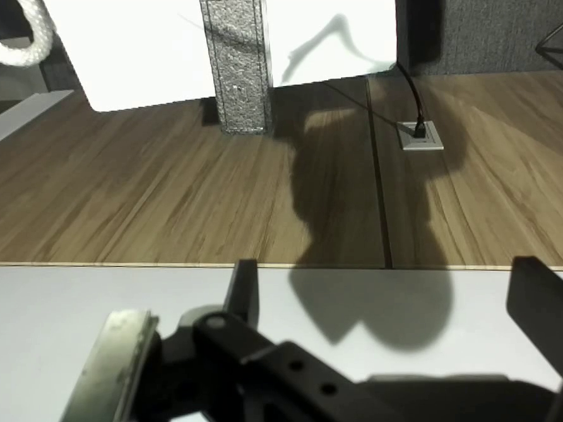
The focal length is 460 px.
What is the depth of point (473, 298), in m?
0.602
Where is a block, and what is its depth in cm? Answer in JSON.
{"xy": [240, 70], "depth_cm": 39.5}
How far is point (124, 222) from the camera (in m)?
0.797
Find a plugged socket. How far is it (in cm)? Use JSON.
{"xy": [421, 141], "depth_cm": 98.7}
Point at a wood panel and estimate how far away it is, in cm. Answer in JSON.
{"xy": [152, 188], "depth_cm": 89.0}
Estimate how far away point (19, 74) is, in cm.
144.1
